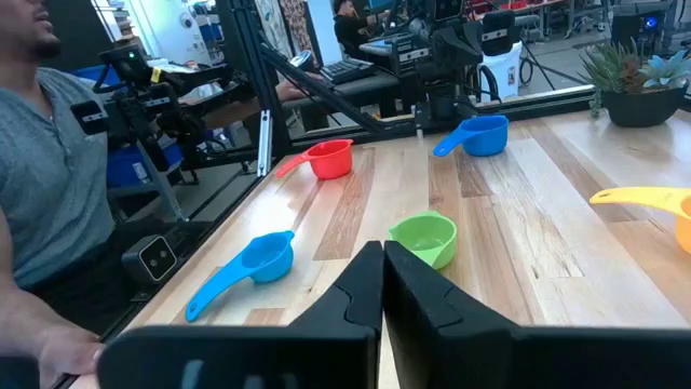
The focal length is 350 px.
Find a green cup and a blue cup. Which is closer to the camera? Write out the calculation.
Green cup: at (425, 232), depth ≈ 38.1 cm
Blue cup: at (481, 133), depth ≈ 54.6 cm
Depths: 38.1 < 54.6
Answer: green cup
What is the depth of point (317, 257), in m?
0.42
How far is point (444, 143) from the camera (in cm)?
54.2
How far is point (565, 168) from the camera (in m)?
0.48
